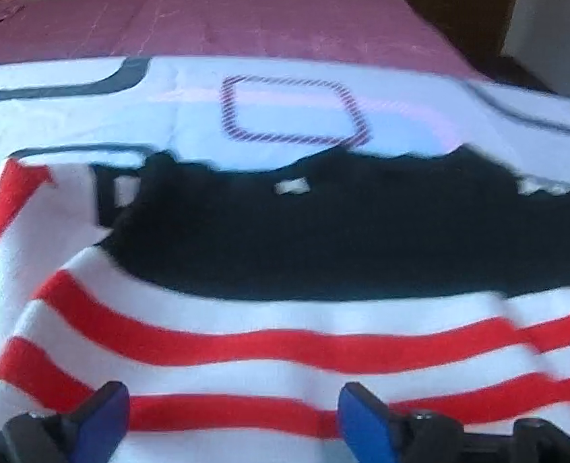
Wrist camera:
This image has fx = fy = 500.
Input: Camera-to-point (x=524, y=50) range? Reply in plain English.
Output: From the viewpoint of this photo, point (x=524, y=50) is 310.4 cm away.
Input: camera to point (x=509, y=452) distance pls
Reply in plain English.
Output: In camera coordinates, point (x=509, y=452) has a depth of 8.4 cm.
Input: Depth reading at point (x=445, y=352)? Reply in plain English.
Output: The camera's distance to point (x=445, y=352) comes out to 19.1 cm.
